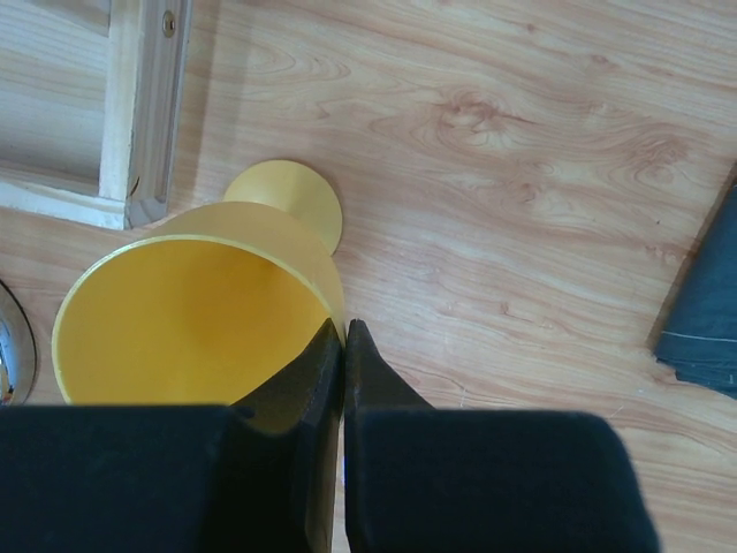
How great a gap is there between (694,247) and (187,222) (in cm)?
30.8

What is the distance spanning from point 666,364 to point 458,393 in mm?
137

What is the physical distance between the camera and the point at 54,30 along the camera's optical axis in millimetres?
248

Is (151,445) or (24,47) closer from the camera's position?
(151,445)

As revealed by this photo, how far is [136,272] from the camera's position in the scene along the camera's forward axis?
0.143 metres

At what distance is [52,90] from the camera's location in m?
0.255

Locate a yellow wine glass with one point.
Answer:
[185,310]

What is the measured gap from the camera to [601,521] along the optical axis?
2.9 cm

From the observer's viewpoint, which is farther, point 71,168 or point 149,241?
point 71,168

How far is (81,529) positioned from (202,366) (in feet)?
0.498

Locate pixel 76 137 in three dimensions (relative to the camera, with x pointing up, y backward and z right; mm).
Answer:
(80, -262, -171)

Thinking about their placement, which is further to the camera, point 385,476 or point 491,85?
point 491,85

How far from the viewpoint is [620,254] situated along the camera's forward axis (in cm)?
28.7

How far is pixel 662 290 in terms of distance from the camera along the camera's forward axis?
0.294 m

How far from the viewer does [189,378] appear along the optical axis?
0.166m

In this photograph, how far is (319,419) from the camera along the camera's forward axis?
0.072 metres

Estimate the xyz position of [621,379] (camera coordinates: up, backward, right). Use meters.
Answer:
(-0.074, -0.311, 0.179)

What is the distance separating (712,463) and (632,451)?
0.202ft
